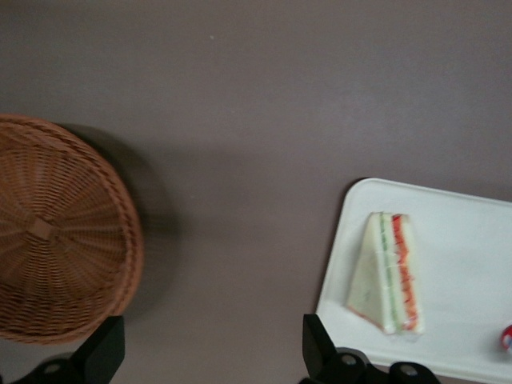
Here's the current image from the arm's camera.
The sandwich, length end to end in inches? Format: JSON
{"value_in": 6}
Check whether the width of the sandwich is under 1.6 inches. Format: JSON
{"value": false}
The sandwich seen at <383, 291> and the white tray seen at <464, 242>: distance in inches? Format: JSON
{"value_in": 6}
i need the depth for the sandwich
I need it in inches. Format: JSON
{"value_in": 14}
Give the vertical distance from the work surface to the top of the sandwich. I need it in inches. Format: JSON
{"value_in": 3}
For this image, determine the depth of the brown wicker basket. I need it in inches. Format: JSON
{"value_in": 16}
